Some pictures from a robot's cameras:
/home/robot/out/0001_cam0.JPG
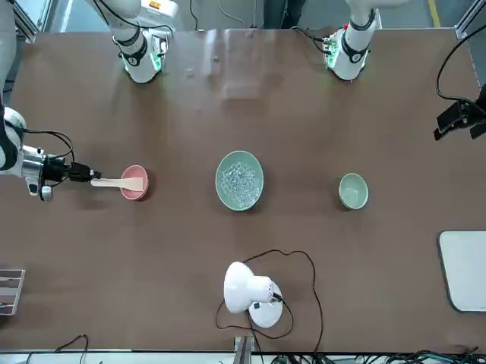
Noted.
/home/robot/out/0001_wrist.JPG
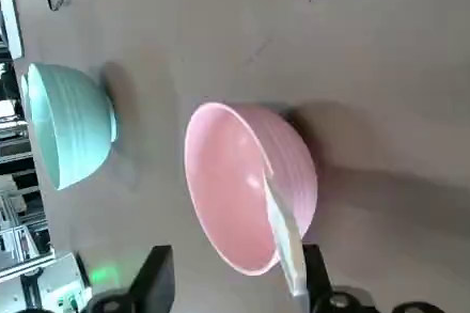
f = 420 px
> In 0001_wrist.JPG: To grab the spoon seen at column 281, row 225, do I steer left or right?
right
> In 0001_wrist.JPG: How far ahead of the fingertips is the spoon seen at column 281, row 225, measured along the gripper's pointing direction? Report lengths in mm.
21 mm
